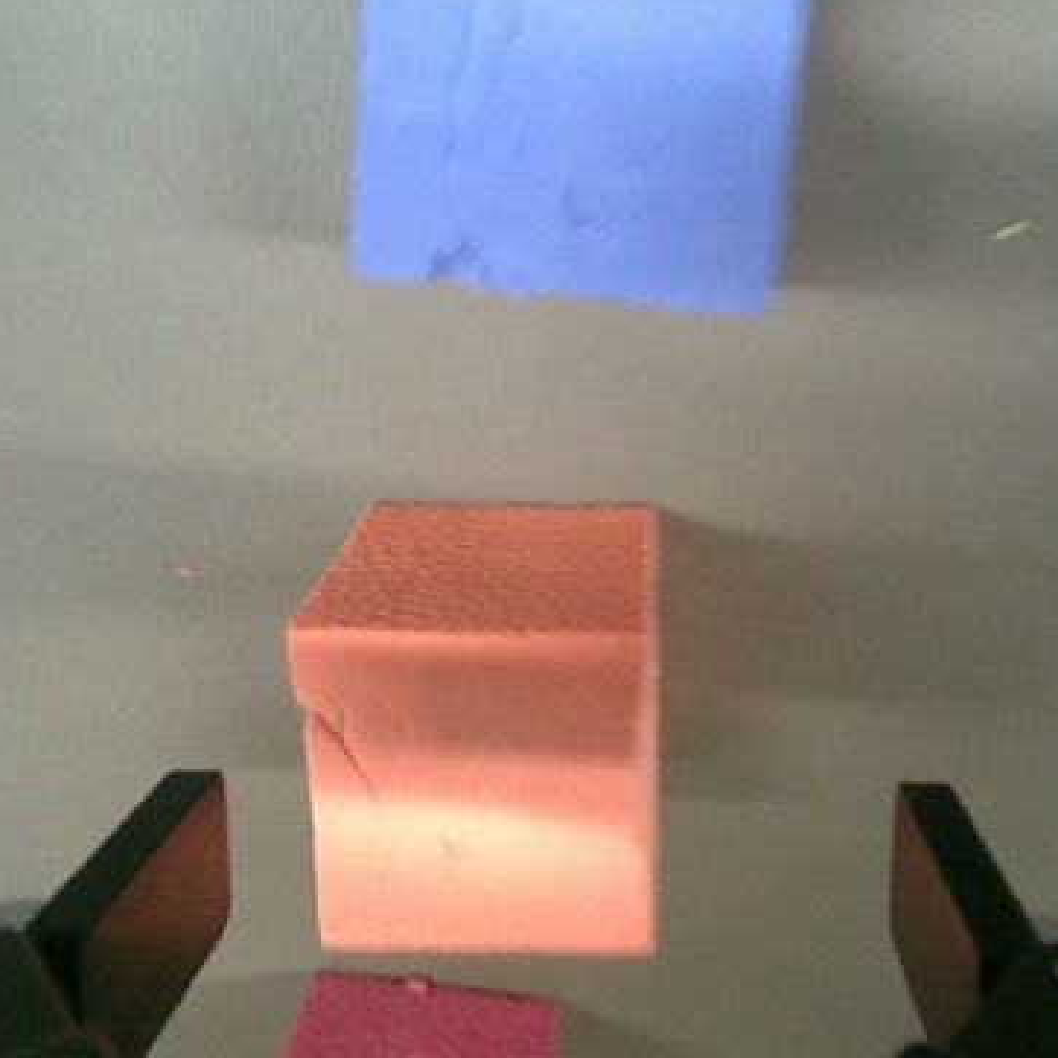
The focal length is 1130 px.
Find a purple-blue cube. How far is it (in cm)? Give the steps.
Pixel: (587, 24)
Edges: (363, 56), (796, 95)
Span in pixels = √((796 − 363)² + (95 − 56)²) = 435 px
Real span ≈ 6.1 cm
Distance = focal length × real span ÷ span in pixels = 1130 × 6.1 ÷ 435 = 15.8 cm
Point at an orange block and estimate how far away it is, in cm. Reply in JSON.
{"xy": [470, 654], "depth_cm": 18.2}
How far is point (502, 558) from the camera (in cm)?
21.3
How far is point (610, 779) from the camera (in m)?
0.186
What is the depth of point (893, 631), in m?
0.245
